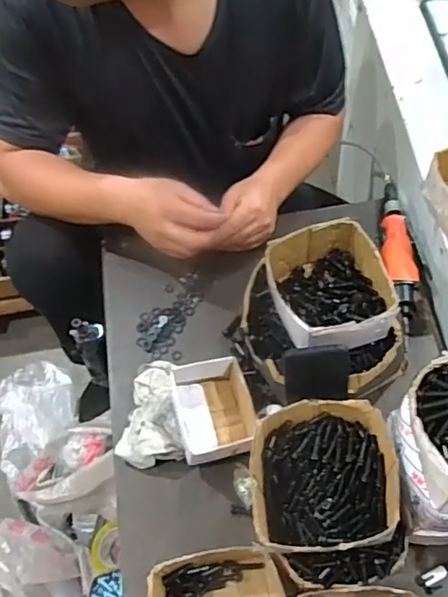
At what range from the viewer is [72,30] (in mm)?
864

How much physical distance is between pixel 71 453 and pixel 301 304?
47.4 cm

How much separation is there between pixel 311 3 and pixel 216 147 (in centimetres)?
25.2

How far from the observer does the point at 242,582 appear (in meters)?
0.64

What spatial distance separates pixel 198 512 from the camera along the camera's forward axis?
27.03 inches

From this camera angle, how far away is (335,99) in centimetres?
96.5

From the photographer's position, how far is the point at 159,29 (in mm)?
842

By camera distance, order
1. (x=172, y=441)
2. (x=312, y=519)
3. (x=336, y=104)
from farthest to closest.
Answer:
(x=336, y=104) > (x=172, y=441) > (x=312, y=519)

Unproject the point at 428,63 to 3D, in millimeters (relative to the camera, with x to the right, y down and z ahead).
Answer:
(359, -404, 980)

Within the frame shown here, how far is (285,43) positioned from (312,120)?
0.13m

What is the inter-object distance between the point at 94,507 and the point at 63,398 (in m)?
0.44

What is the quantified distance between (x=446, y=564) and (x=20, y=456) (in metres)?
1.06

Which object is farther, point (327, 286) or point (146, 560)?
point (327, 286)

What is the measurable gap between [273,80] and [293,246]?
1.095 feet

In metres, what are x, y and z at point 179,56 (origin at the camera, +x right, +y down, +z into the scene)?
(-0.059, -0.346, 0.875)

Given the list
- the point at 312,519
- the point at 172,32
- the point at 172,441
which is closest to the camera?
the point at 312,519

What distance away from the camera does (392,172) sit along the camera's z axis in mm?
995

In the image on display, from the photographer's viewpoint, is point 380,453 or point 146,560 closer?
point 380,453

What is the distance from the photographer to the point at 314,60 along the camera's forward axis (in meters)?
0.91

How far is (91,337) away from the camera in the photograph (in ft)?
2.80

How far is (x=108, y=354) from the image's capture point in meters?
0.83

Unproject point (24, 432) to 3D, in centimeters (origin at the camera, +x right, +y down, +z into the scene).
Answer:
(-47.7, 32.9, 136.8)
